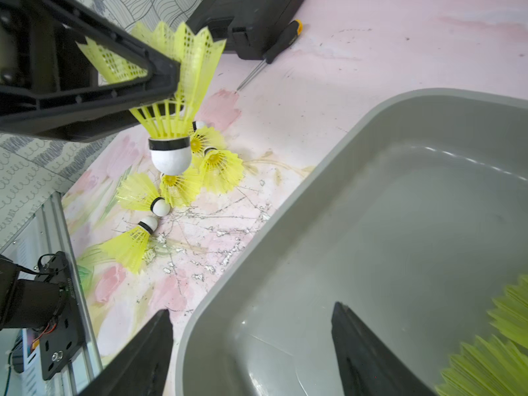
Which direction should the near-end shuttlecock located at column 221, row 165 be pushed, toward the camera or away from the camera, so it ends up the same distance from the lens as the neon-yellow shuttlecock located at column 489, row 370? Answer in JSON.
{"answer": "toward the camera"}
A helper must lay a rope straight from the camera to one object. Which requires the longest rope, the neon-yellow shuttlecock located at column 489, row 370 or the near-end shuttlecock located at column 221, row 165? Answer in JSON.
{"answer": "the near-end shuttlecock"}
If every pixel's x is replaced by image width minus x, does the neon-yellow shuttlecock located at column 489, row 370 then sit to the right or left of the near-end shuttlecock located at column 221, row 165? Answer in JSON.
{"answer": "left"}
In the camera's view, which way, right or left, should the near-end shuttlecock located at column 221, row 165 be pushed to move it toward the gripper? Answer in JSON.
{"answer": "right"}
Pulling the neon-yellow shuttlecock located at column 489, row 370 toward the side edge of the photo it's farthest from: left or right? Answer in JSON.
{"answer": "left"}
